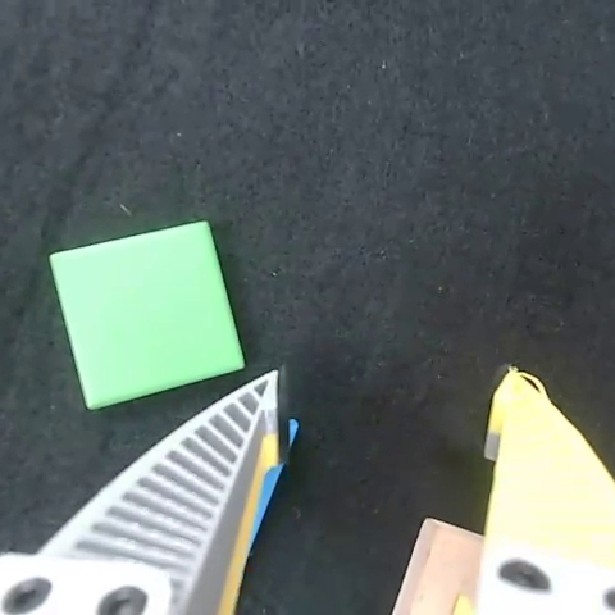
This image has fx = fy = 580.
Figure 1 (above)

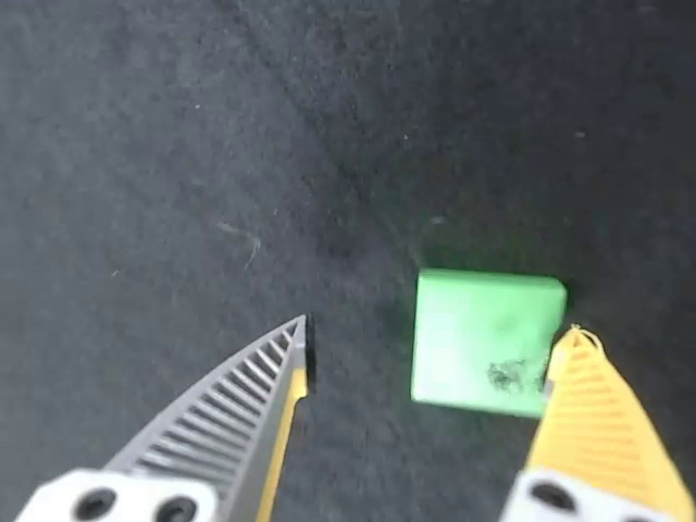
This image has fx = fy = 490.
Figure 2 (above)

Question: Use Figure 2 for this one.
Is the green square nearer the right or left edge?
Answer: right

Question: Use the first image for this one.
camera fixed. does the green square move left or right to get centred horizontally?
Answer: right

